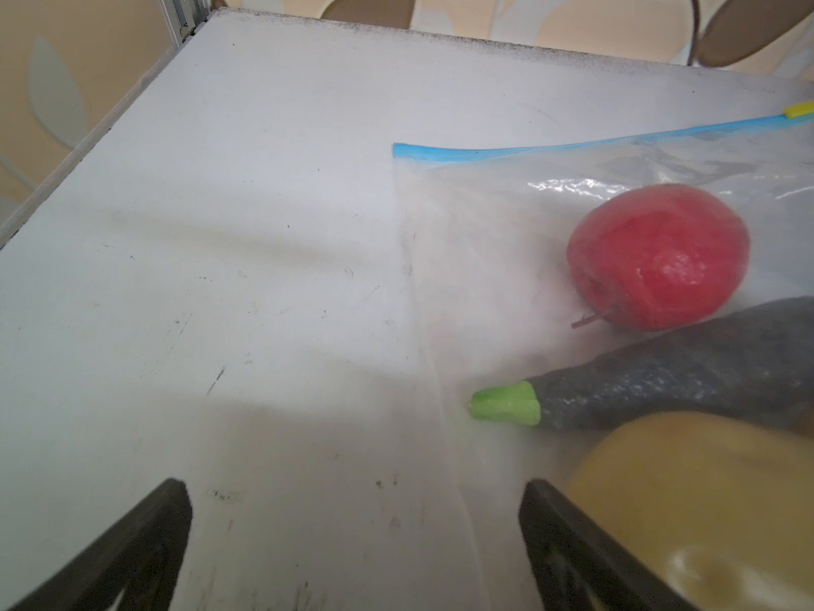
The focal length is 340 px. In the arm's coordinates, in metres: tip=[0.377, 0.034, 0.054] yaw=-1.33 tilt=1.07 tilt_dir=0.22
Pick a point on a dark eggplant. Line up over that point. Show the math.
Dark eggplant: at (746, 365)
Where the gripper would land: (349, 515)
Offset right in the picture ≈ 0.150 m
Offset up in the picture ≈ 0.042 m
Picture right, in the arm's axes = (cos(yaw), sin(yaw)) = (cos(-1.33), sin(-1.33)) = (0.238, -0.971)
Picture up, in the arm's axes = (-sin(yaw), cos(yaw)) = (0.971, 0.238)
Move = offset right × picture right + offset up × picture up = 0.150 × (0.238, -0.971) + 0.042 × (0.971, 0.238) = (0.076, -0.136) m
Goal = tip + move = (0.377, 0.034) + (0.076, -0.136) = (0.453, -0.102) m
Length of the move = √(0.076² + (-0.136)²) = 0.156 m
Lined up already (within 0.02 m)? 0.156 ≥ 0.02, so no
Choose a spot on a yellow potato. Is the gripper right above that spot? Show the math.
Yellow potato: at (711, 476)
Where the gripper would land: (349, 515)
Offset right in the picture ≈ 0.102 m
Offset up in the picture ≈ 0.005 m
Picture right, in the arm's axes = (cos(yaw), sin(yaw)) = (cos(-1.33), sin(-1.33)) = (0.238, -0.971)
Picture up, in the arm's axes = (-sin(yaw), cos(yaw)) = (0.971, 0.238)
Move = offset right × picture right + offset up × picture up = 0.102 × (0.238, -0.971) + 0.005 × (0.971, 0.238) = (0.029, -0.098) m
Goal = tip + move = (0.377, 0.034) + (0.029, -0.098) = (0.406, -0.064) m
Length of the move = √(0.029² + (-0.098)²) = 0.102 m
Lined up (within 0.02 m)? 0.102 ≥ 0.02, so no
